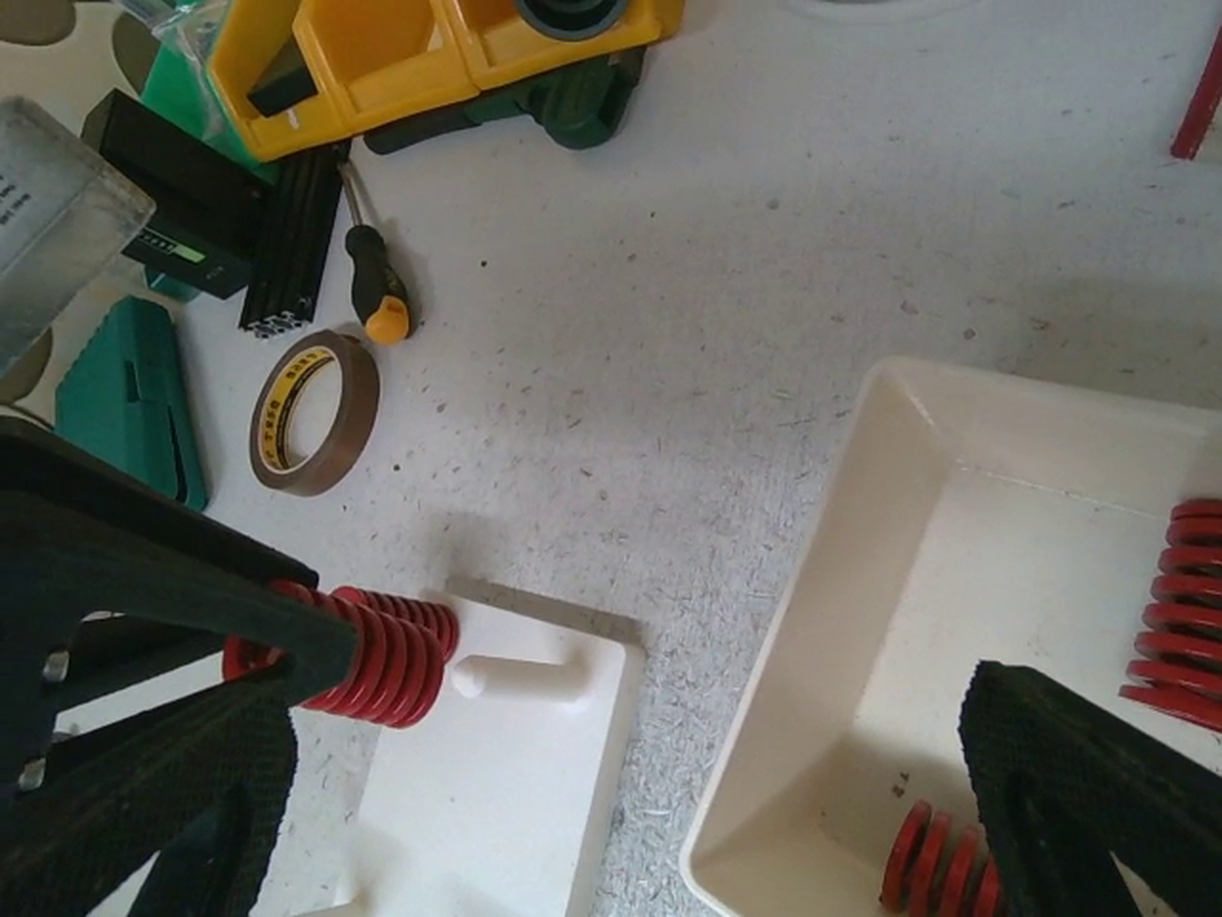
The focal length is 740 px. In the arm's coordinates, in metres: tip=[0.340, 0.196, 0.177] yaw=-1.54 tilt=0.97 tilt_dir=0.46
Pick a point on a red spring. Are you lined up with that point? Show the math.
Red spring: at (940, 874)
Going straight down, the gripper lands at: (904, 735)
Offset right in the image ~ 0.007 m
Offset up in the image ~ -0.035 m
Image right, in the arm's axes = (cos(yaw), sin(yaw)) = (cos(-1.54), sin(-1.54)) = (0.031, -1.000)
Image up, in the arm's axes = (-sin(yaw), cos(yaw)) = (1.000, 0.031)
Move = offset right * image right + offset up * image up = 0.007 * (0.031, -1.000) + (-0.035) * (1.000, 0.031) = (-0.035, -0.008) m
Goal = tip + move = (0.340, 0.196) + (-0.035, -0.008) = (0.305, 0.188) m
Length of the move = sqrt((-0.035)**2 + (-0.008)**2) = 0.036 m
Lined up (within 0.02 m)? 0.036 >= 0.02, so no
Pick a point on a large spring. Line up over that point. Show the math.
Large spring: at (1177, 673)
Going straight down, the gripper lands at: (904, 735)
Offset right in the image ~ 0.069 m
Offset up in the image ~ 0.013 m
Image right, in the arm's axes = (cos(yaw), sin(yaw)) = (cos(-1.54), sin(-1.54)) = (0.031, -1.000)
Image up, in the arm's axes = (-sin(yaw), cos(yaw)) = (1.000, 0.031)
Move = offset right * image right + offset up * image up = 0.069 * (0.031, -1.000) + 0.013 * (1.000, 0.031) = (0.015, -0.069) m
Goal = tip + move = (0.340, 0.196) + (0.015, -0.069) = (0.355, 0.127) m
Length of the move = sqrt(0.015**2 + (-0.069)**2) = 0.071 m
Lined up already (within 0.02 m)? 0.071 >= 0.02, so no
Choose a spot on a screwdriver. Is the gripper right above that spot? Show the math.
Screwdriver: at (379, 295)
Going straight down, the gripper lands at: (904, 735)
Offset right in the image ~ -0.243 m
Offset up in the image ~ 0.235 m
Image right, in the arm's axes = (cos(yaw), sin(yaw)) = (cos(-1.54), sin(-1.54)) = (0.031, -1.000)
Image up, in the arm's axes = (-sin(yaw), cos(yaw)) = (1.000, 0.031)
Move = offset right * image right + offset up * image up = -0.243 * (0.031, -1.000) + 0.235 * (1.000, 0.031) = (0.227, 0.250) m
Goal = tip + move = (0.340, 0.196) + (0.227, 0.250) = (0.567, 0.446) m
Length of the move = sqrt(0.227**2 + 0.250**2) = 0.338 m
Lined up (within 0.02 m)? 0.338 >= 0.02, so no
